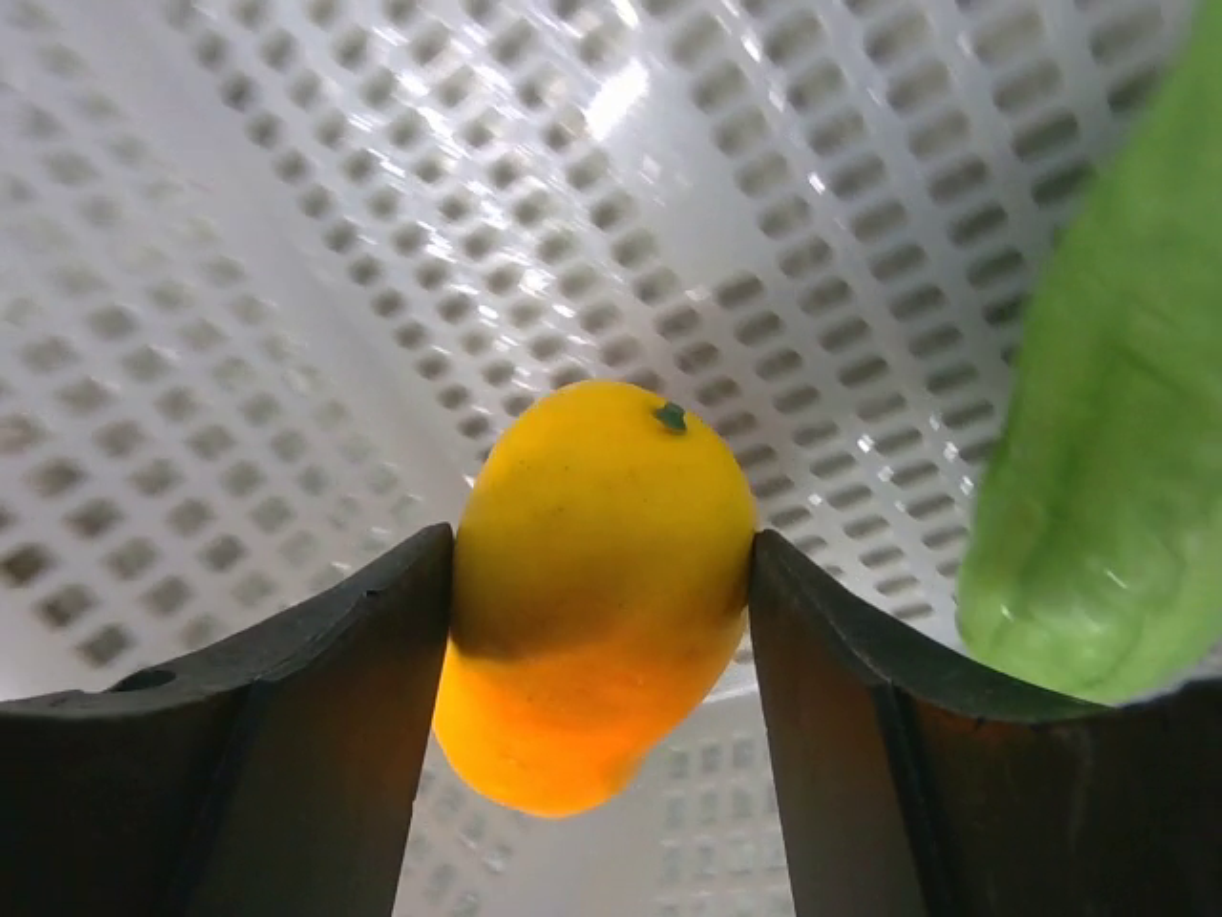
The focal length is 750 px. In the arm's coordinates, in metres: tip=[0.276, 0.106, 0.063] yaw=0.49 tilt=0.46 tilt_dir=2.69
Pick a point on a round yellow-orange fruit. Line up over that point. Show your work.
Round yellow-orange fruit: at (604, 535)
Going straight down, the gripper lands at: (599, 547)
Offset right in the image ~ 0.005 m
Offset up in the image ~ 0.011 m
Image right, in the arm's axes = (cos(yaw), sin(yaw)) = (cos(0.49), sin(0.49)) = (0.882, 0.471)
Image up, in the arm's axes = (-sin(yaw), cos(yaw)) = (-0.471, 0.882)
Move = offset right * image right + offset up * image up = 0.005 * (0.882, 0.471) + 0.011 * (-0.471, 0.882) = (-0.001, 0.012) m
Goal = tip + move = (0.276, 0.106) + (-0.001, 0.012) = (0.275, 0.118) m
Distance to move = sqrt((-0.001)**2 + 0.012**2) = 0.012 m
Lined up to begin with (within 0.02 m)? 0.012 < 0.02, so yes
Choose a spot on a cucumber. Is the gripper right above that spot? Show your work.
Cucumber: at (1093, 564)
Going straight down, the gripper lands at: (599, 547)
Offset right in the image ~ 0.087 m
Offset up in the image ~ 0.010 m, ignoring height (the point only appears below the landing spot because of the viewpoint)
Image right, in the arm's axes = (cos(yaw), sin(yaw)) = (cos(0.49), sin(0.49)) = (0.882, 0.471)
Image up, in the arm's axes = (-sin(yaw), cos(yaw)) = (-0.471, 0.882)
Move = offset right * image right + offset up * image up = 0.087 * (0.882, 0.471) + 0.010 * (-0.471, 0.882) = (0.072, 0.050) m
Goal = tip + move = (0.276, 0.106) + (0.072, 0.050) = (0.348, 0.156) m
Distance to move = sqrt(0.072**2 + 0.050**2) = 0.088 m
Lined up (within 0.02 m)? 0.088 >= 0.02, so no
